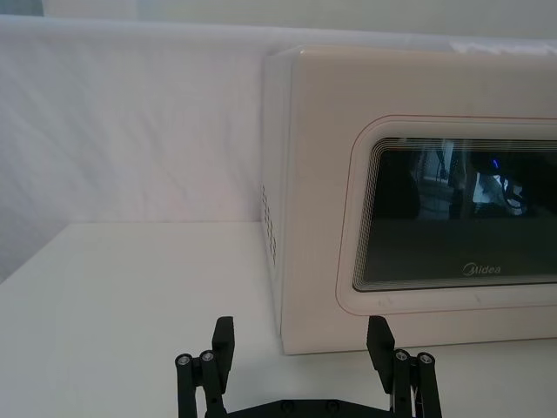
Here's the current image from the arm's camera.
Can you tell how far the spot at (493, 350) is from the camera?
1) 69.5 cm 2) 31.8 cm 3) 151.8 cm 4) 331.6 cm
2)

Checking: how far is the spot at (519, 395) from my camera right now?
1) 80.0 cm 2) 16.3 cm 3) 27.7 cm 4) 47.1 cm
3)

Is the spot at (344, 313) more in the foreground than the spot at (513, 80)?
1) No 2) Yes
1)

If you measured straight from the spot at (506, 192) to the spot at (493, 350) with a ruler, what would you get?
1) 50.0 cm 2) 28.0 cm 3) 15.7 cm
3)

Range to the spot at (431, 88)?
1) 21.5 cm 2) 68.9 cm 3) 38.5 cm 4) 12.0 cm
1)

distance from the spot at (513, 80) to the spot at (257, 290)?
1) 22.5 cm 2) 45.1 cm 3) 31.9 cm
3)

